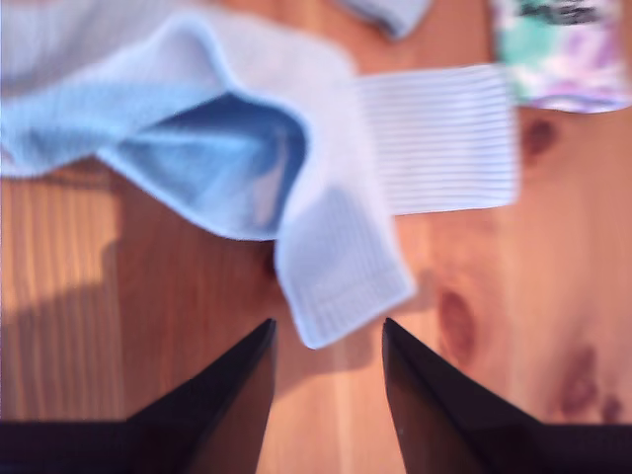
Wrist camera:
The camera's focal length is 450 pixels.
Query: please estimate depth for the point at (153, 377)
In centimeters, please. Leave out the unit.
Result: 17.6
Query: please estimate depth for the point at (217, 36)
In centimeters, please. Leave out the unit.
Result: 15.9
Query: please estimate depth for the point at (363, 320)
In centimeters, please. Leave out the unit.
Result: 18.7
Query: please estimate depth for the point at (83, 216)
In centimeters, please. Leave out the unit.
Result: 17.1
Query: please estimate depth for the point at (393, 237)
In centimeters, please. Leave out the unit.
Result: 19.7
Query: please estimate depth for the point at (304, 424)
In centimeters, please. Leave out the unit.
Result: 19.2
